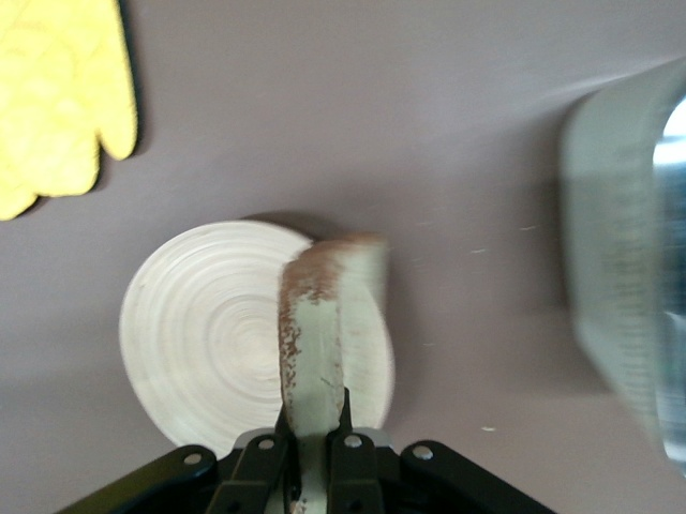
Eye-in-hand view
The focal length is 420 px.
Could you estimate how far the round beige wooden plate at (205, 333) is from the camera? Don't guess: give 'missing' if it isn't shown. Around 0.471 m.
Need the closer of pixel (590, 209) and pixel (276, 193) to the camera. Pixel (590, 209) is nearer the lens.
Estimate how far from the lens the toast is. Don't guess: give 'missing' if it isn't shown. The camera is 0.128 m from the toast.
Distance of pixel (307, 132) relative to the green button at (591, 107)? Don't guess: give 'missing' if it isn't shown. missing
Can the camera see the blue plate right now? No.
